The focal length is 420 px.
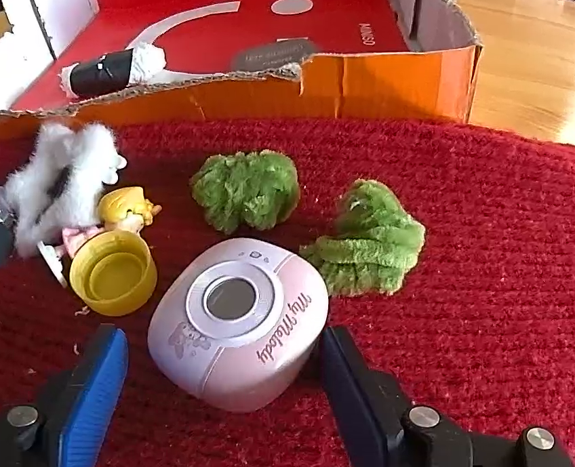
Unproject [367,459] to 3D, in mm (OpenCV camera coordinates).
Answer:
(17, 42, 70)

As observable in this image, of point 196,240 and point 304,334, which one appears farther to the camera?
point 196,240

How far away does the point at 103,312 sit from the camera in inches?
5.11

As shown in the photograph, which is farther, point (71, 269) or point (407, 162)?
point (407, 162)

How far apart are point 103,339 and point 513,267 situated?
138mm

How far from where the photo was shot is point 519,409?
10.8cm

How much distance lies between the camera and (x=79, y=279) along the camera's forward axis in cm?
13.4

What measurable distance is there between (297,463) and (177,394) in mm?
42

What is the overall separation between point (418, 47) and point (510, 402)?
0.214 metres

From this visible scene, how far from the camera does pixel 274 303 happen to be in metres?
0.108

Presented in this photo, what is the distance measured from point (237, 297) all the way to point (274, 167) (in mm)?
55

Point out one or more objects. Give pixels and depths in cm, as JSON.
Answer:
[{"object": "yellow cap", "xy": [115, 273], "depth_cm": 14.1}, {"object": "small doll", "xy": [125, 212], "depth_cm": 14.4}, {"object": "mat", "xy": [529, 337], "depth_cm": 12.2}]

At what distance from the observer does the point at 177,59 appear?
0.804ft

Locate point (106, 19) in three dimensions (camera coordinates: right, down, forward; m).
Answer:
(-0.152, -0.190, 0.307)

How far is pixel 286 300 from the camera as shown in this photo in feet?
0.362

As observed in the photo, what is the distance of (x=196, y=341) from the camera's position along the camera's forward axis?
10.2 centimetres

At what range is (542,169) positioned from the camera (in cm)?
16.0
